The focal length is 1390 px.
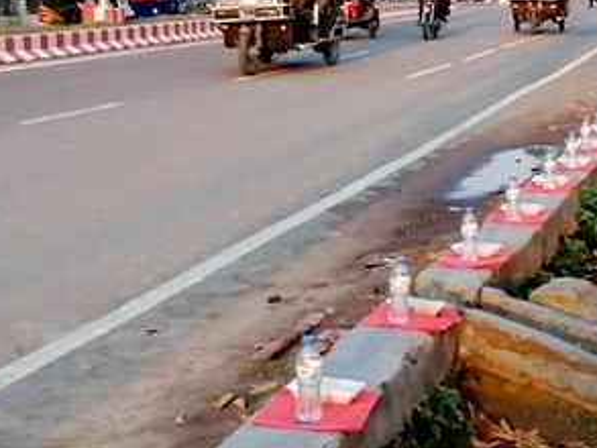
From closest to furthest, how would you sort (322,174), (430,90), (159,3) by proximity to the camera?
(322,174), (430,90), (159,3)

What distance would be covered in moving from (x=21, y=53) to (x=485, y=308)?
21.7 metres

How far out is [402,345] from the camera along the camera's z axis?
486 cm

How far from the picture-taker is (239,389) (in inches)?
215

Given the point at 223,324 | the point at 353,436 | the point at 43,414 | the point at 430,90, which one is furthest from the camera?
the point at 430,90

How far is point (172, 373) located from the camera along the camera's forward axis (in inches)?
223

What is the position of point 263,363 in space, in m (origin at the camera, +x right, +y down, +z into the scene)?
(-0.14, 0.58, 5.82)

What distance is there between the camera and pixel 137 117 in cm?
1503

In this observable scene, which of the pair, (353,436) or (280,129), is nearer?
(353,436)

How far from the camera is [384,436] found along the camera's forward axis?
4.37 meters

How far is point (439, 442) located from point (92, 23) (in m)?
31.5

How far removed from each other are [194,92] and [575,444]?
13.7 m

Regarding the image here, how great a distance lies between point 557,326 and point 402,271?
89cm

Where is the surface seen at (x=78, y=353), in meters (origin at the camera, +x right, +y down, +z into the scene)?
(-0.93, 0.55, 5.90)

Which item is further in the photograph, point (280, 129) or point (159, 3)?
point (159, 3)

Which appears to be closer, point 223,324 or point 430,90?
point 223,324

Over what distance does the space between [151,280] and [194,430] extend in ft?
7.88

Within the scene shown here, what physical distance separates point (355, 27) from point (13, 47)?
1049 cm

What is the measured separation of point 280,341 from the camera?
20.2 feet

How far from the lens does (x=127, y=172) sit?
10.9 meters

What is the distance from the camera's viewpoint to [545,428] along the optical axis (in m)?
5.19

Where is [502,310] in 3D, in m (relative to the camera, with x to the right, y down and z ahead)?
(0.83, 0.35, 5.71)

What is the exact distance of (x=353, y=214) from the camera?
9407 mm
